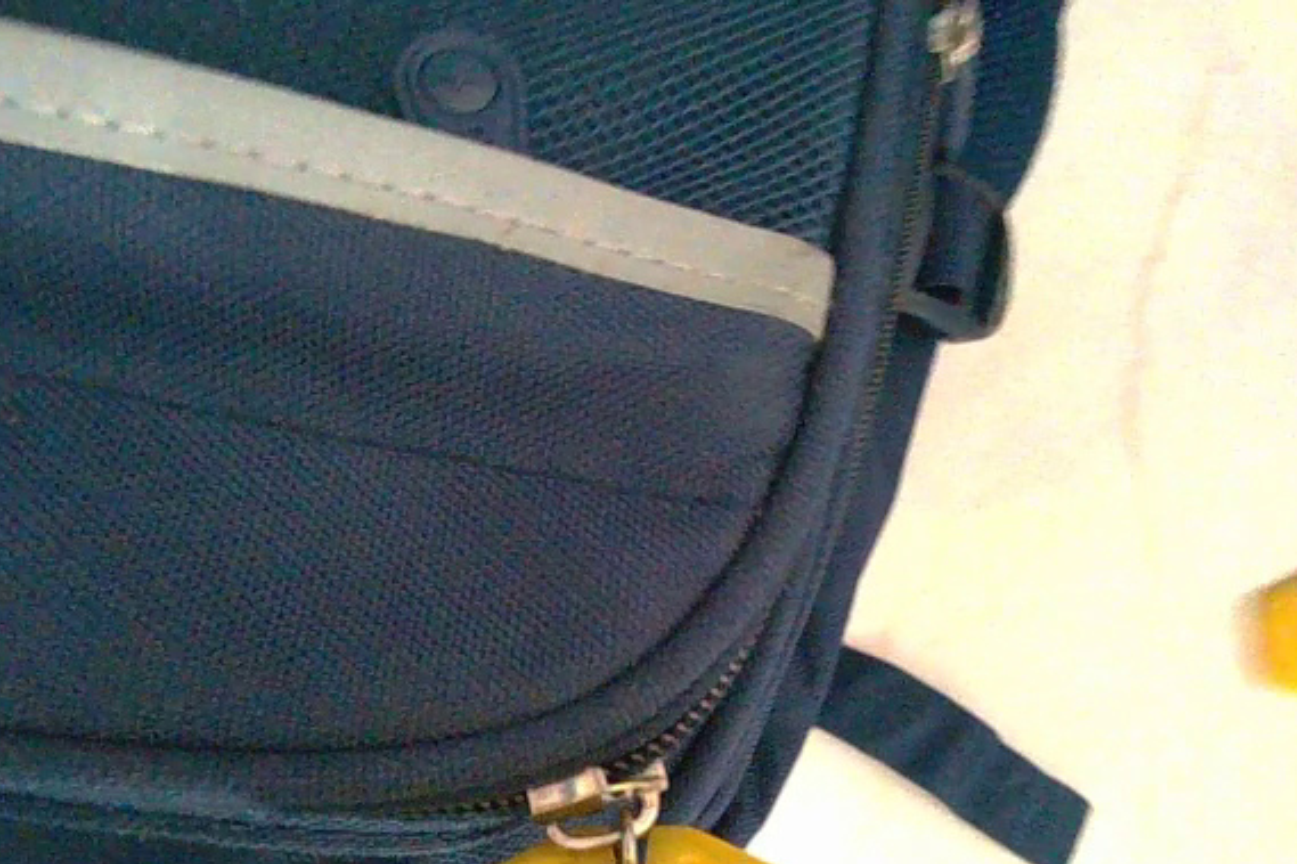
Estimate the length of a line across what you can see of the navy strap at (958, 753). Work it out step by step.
Actual size ≈ 2.4 cm
Endpoints: (932, 794), (980, 721)
Size in pixels = √((980 - 932)² + (794 - 721)²) = 87 px
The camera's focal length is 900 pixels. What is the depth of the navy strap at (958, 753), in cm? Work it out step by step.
Depth = focal length × actual size / size in pixels = 900 × 2.4 / 87 = 24.8 cm
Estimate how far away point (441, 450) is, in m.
0.097
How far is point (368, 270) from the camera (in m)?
0.091
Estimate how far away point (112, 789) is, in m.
0.084
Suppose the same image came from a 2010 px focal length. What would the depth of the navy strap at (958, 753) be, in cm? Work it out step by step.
Depth = focal length × actual size / size in pixels = 2010 × 2.4 / 87 = 55.4 cm
